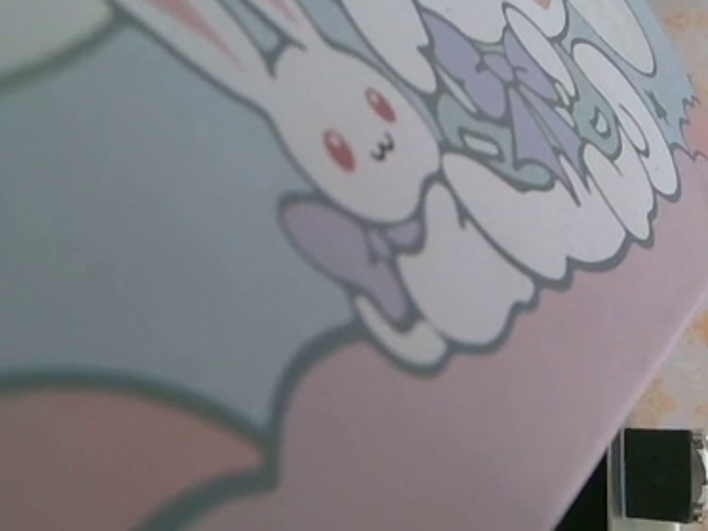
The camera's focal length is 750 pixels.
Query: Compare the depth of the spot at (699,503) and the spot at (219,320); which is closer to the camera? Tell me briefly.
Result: Looks like the spot at (219,320).
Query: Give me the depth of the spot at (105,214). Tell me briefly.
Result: Depth: 2.2 in.
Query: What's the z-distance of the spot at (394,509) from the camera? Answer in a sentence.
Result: The depth is 2.3 in.
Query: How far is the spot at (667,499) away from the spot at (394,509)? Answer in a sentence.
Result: I'd say 5.7 in.
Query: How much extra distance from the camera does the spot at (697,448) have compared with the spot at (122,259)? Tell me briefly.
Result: About 4.9 in further away.
